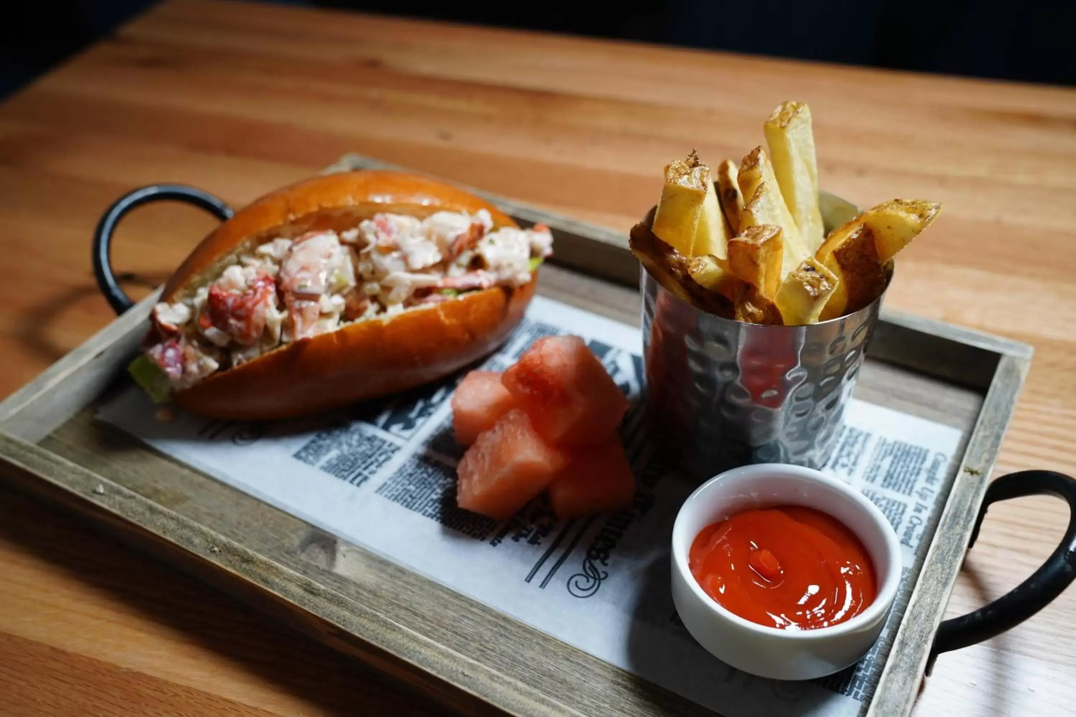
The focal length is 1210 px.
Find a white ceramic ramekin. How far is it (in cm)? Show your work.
Position in the image: (774, 640)
Edge pixels: (737, 468), (827, 674)
Apparent size = sqrt((827 - 737)^2 + (674 - 468)^2) = 225 px
Real size: about 6.7 cm
Distance from the camera = focal length * real size / apparent size = 1210 * 6.7 / 225 = 36.0 cm
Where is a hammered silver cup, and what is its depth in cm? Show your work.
Position in the image: (749, 379)
Edge pixels: (648, 403), (865, 350)
Apparent size = sqrt((865 - 648)^2 + (403 - 350)^2) = 223 px
Real size: about 7.4 cm
Distance from the camera = focal length * real size / apparent size = 1210 * 7.4 / 223 = 40.2 cm
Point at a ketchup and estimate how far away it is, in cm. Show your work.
Position in the image: (784, 568)
Edge pixels: (690, 552), (875, 583)
Apparent size = sqrt((875 - 690)^2 + (583 - 552)^2) = 188 px
Real size: about 5.7 cm
Distance from the camera = focal length * real size / apparent size = 1210 * 5.7 / 188 = 36.7 cm
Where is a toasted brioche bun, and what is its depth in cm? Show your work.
Position in the image: (355, 342)
Edge pixels: (174, 393), (533, 281)
Apparent size = sqrt((533 - 174)^2 + (393 - 281)^2) = 376 px
Real size: about 14.3 cm
Distance from the camera = focal length * real size / apparent size = 1210 * 14.3 / 376 = 46.0 cm
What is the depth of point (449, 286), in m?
0.47
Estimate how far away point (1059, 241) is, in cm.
54.8
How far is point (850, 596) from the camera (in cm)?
36.1
